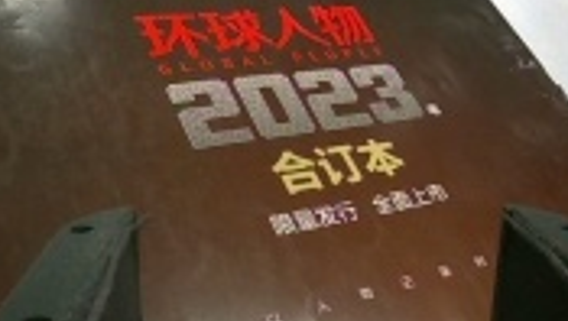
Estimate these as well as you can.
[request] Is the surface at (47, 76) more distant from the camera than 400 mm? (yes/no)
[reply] no
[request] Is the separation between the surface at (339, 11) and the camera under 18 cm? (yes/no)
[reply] no
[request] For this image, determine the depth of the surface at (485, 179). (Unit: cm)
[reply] ~21.0 cm
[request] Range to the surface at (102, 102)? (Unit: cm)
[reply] ~18.0 cm
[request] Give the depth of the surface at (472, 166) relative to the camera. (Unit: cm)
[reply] ~21.1 cm
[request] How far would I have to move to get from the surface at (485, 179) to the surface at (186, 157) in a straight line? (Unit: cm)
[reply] ~9.0 cm
